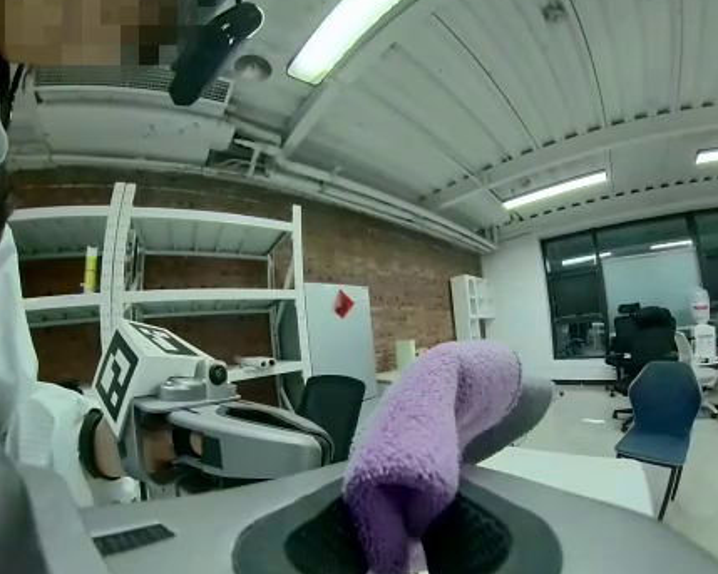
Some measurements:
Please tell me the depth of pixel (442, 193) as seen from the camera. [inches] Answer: About 127.1 inches
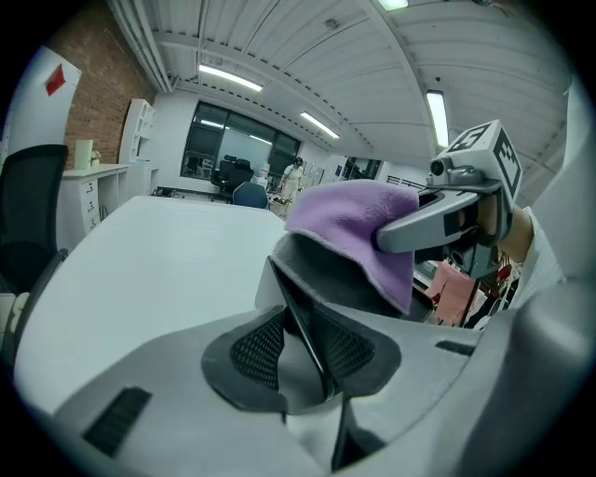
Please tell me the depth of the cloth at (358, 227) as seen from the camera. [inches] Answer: About 4.6 inches
